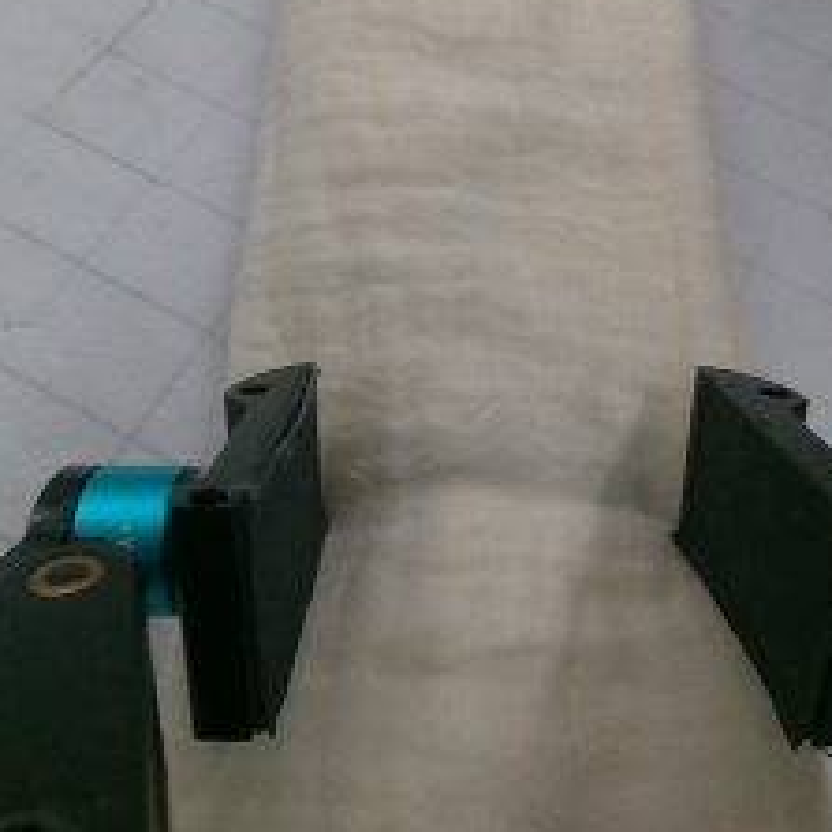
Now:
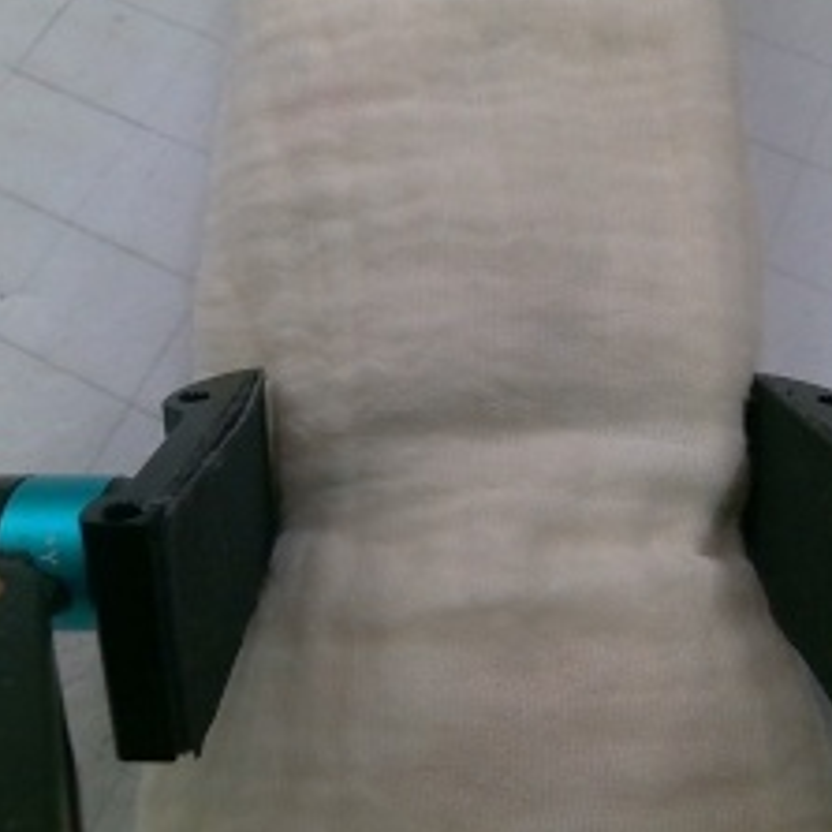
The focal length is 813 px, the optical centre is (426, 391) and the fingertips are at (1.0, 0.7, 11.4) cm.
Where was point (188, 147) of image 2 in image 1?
[200, 204]
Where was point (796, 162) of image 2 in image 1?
[747, 265]
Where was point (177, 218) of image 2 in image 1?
[185, 268]
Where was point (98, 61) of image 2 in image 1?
[118, 118]
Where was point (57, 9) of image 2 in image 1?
[81, 67]
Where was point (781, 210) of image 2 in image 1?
[734, 305]
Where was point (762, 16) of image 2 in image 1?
[722, 141]
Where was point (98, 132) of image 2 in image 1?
[114, 183]
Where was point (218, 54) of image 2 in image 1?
[235, 124]
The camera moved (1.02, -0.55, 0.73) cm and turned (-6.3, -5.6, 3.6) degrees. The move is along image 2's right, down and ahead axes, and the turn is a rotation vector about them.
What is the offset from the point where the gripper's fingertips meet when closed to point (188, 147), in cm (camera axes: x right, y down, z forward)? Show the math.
Same point in image 1: (200, 204)
Lens distortion: small
Without the rotation = (200, 204) rotated by (6.3, 5.6, -3.6) degrees = (264, 125)
Parallax in x = 264 - 188 = 76 px
Pixels from centre = 264 - 426 = -162 px
Depth = (focal length * move right - pixels from centre * move ahead) / parallax = (813 * 1.02 - (-162) * 0.73) / 76 = (829.26 - (-118.26)) / 76 = 947.52 / 76 = 12.5 cm
Right of the camera = (x - centre x) * depth / focal length = (188 - 426) * 12.5 / 813 = -3.7 cm
Down from the camera = (y - centre y) * depth / focal length = (147 - 391) * 12.5 / 813 = -3.8 cm
Offset = (right, down, depth) - fingertips = (-3.7, -3.8, 12.5) - (1.0, 0.7, 11.4) = (-4.7, -4.5, 1.1) cm
Between the fingers? no
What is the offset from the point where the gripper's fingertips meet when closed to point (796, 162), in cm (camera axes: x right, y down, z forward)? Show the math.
Same point in image 1: (747, 265)
Lens distortion: small
Without the rotation = (747, 265) rotated by (6.3, 5.6, -3.6) degrees = (840, 139)
Parallax in x = 840 - 796 = 44 px
Pixels from centre = 840 - 426 = 414 px
Depth = (focal length * move right - pixels from centre * move ahead) / parallax = (813 * 1.02 - 414 * 0.73) / 44 = (829.26 - 302.22) / 44 = 527.04 / 44 = 12.0 cm
Right of the camera = (x - centre x) * depth / focal length = (796 - 426) * 12.0 / 813 = 5.5 cm
Down from the camera = (y - centre y) * depth / focal length = (162 - 391) * 12.0 / 813 = -3.4 cm
Offset = (right, down, depth) - fingertips = (5.5, -3.4, 12.0) - (1.0, 0.7, 11.4) = (4.5, -4.1, 0.6) cm
Between the fingers? no
